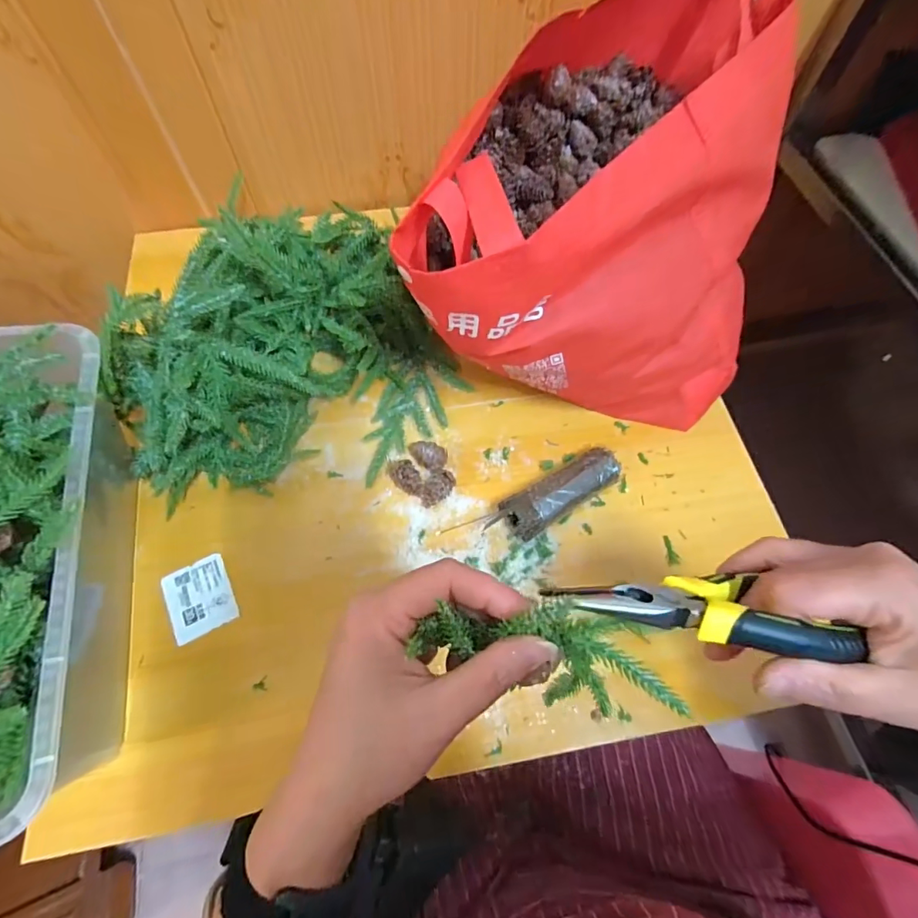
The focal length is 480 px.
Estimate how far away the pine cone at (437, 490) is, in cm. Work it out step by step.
Edge pixels: (432, 471), (432, 507)
Physical size ≈ 3.1 cm
Apparent size = 507 - 471 = 36 px
Distance = focal length · physical size / apparent size = 480 · 3.1 / 36 = 41.3 cm
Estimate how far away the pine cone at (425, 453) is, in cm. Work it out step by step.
Edge pixels: (408, 453), (447, 453)
Physical size ≈ 3.5 cm
Apparent size = 447 - 408 = 39 px
Distance = focal length · physical size / apparent size = 480 · 3.5 / 39 = 43.1 cm
